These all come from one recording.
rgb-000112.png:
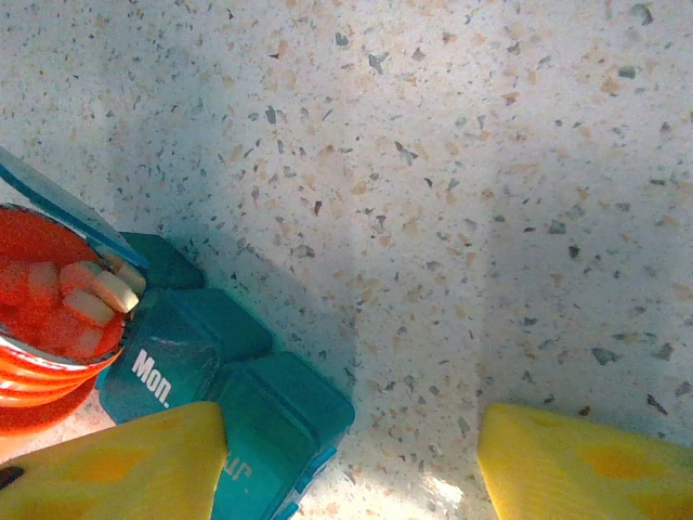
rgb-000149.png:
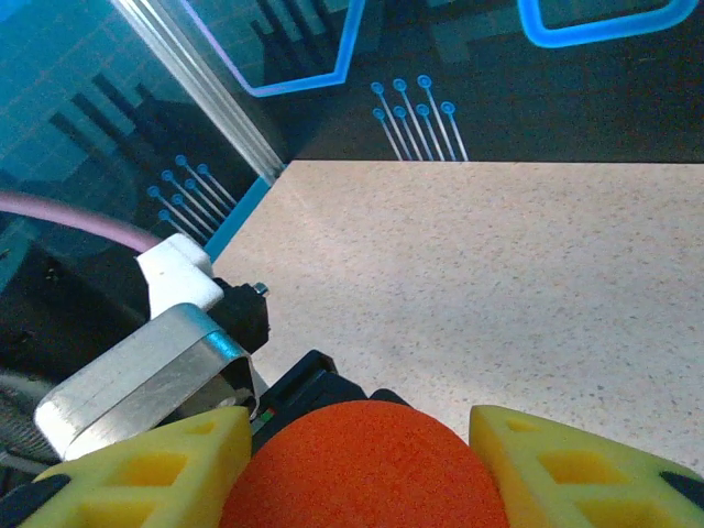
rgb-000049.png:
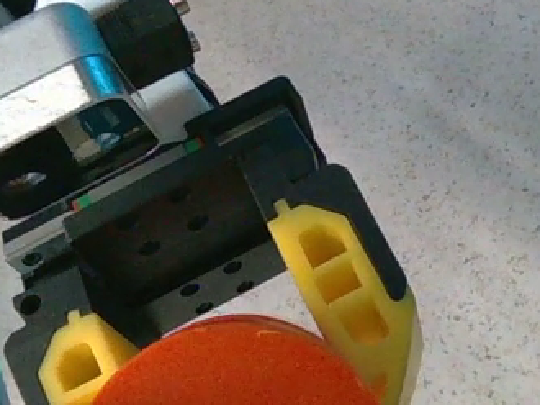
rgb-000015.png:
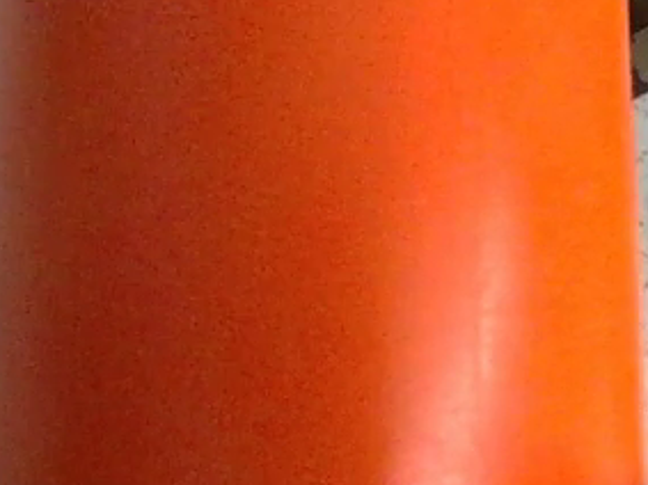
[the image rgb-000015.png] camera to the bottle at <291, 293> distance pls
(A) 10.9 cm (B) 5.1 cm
B
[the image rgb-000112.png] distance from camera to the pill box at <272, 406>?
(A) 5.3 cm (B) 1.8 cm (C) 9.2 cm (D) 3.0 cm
C
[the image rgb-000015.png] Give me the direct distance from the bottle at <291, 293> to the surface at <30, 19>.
2.5 cm.
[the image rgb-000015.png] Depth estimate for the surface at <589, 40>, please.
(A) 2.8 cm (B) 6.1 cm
B
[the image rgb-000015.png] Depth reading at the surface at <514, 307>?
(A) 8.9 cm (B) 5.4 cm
B
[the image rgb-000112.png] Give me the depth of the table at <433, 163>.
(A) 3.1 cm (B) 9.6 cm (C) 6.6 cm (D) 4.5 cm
B
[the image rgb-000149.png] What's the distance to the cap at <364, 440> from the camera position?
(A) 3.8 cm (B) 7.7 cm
B
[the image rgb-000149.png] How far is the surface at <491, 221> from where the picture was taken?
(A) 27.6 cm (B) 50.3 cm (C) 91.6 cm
B
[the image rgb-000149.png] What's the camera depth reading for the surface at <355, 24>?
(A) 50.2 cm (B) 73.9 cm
A
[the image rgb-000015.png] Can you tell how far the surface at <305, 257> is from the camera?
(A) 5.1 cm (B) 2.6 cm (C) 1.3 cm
A
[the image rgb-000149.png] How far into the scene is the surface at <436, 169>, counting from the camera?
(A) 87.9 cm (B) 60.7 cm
B
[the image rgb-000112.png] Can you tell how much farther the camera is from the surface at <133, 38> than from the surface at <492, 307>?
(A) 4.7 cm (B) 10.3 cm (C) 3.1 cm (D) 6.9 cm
A
